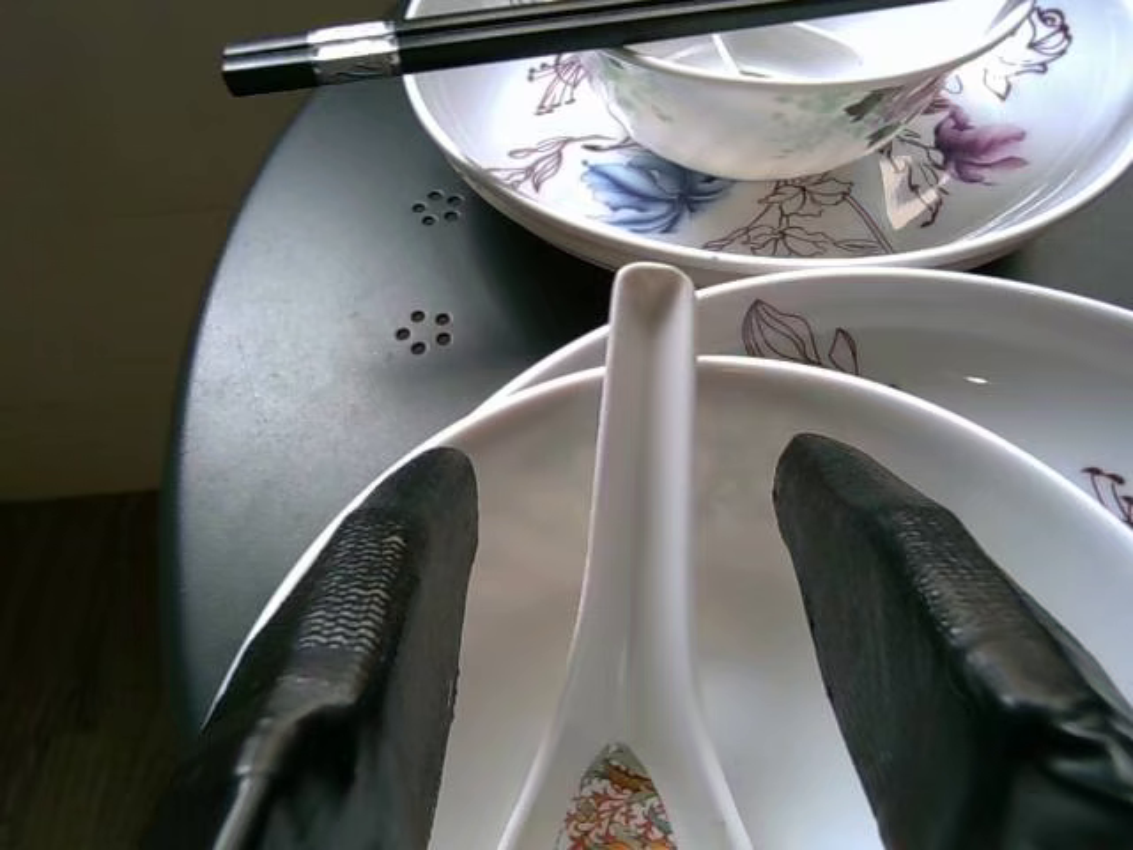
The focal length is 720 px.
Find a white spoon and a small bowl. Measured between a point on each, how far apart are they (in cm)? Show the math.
White spoon: pixel (631, 695), depth ≈ 11.3 cm
Small bowl: pixel (832, 87), depth ≈ 16.1 cm
Gap in the image plane ≈ 12.8 cm
Depth gap = 16.1 - 11.3 = 4.8 cm
Total distance = √(gap in the image plane² + depth gap²) = √(12.8² + 4.8²) = 13.7 cm
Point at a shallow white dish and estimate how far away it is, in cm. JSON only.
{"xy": [521, 521], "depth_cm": 13.2}
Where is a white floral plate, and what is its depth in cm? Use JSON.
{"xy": [1024, 137], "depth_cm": 20.7}
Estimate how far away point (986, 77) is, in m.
0.223
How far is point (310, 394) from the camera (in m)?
0.188
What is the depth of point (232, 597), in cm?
15.7
